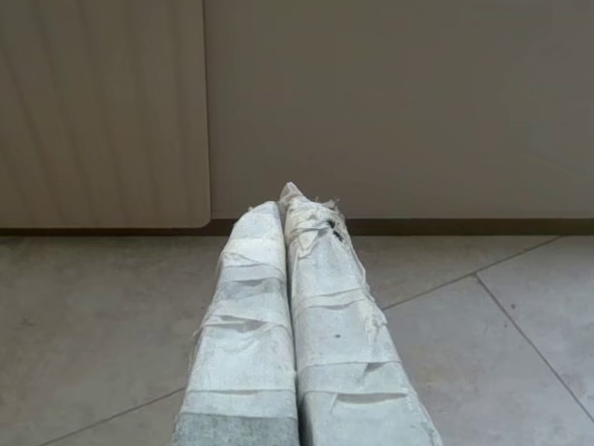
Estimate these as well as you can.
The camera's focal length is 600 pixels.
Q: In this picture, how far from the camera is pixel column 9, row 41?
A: 24.1 inches
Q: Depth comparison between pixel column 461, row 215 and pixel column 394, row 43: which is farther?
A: pixel column 461, row 215
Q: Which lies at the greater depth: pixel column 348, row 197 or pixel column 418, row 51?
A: pixel column 348, row 197
